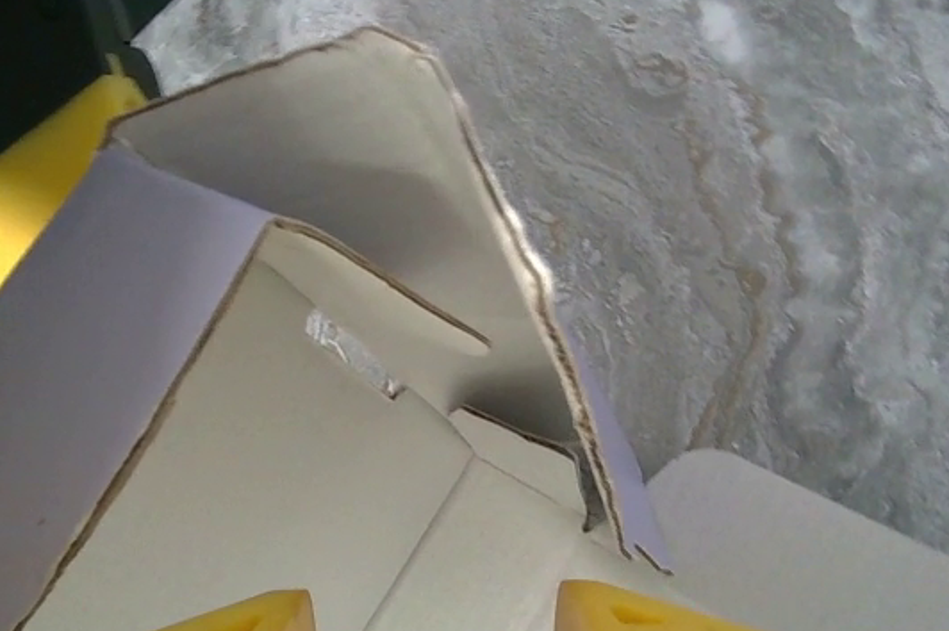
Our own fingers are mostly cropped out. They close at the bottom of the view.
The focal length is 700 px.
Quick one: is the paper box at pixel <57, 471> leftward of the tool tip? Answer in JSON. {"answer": true}
